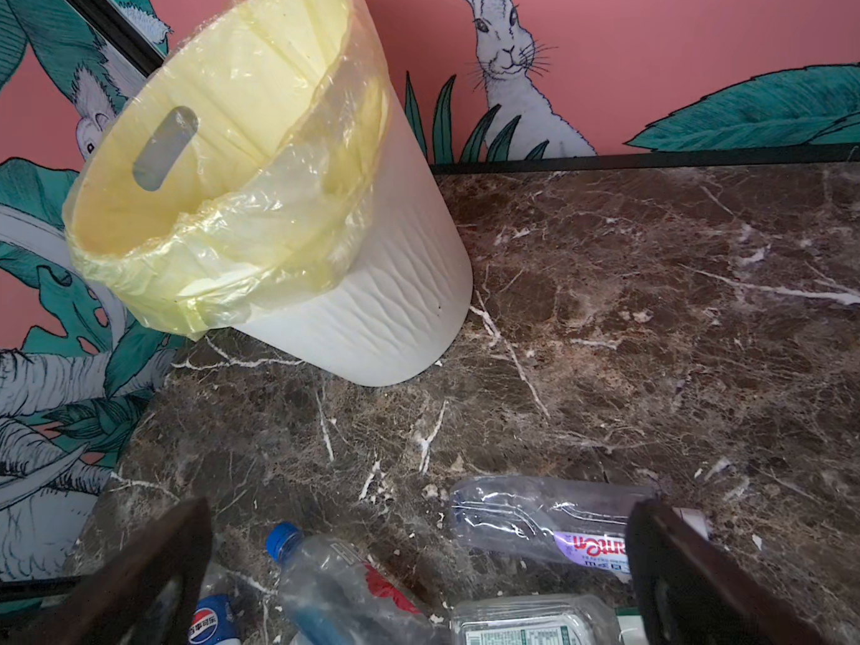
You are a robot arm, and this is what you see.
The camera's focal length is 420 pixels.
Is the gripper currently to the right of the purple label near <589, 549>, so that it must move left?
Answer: No.
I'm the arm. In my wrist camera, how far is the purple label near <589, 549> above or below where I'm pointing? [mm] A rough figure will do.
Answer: 200 mm down.
